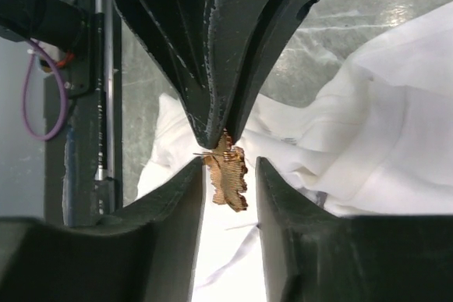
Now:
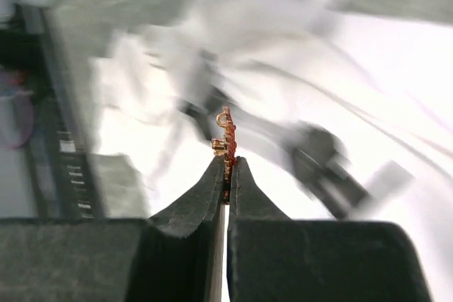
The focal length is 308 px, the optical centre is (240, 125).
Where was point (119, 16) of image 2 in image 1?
hidden
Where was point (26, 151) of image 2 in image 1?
[47, 147]
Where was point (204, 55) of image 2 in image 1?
hidden
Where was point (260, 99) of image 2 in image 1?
hidden
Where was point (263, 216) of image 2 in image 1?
on the gripper
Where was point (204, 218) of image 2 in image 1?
on the gripper
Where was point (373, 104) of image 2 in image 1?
out of view
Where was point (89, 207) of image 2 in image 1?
hidden
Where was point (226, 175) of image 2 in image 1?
on the gripper
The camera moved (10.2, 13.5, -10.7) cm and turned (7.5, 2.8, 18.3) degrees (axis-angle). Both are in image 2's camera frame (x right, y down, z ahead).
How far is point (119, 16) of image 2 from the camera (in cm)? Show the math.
Same point in image 1: hidden, so can't triangulate
Depth ≈ 45.7 cm
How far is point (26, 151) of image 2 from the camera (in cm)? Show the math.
Same point in image 1: (47, 147)
Lens distortion: small
Without the rotation = (47, 147) rotated by (-7.5, -2.8, -18.3) degrees = (44, 255)
Shift in y = 255 − 151 = 104 px
Pixels from centre = 255 − 125 = 130 px
Depth = (focal length × move down − pixels from centre × move ahead) ÷ shift = (308 × 13.5 − 130 × (-10.7)) ÷ 104 = (4158 − (-1391)) ÷ 104 = 5549 ÷ 104 = 53.4 cm
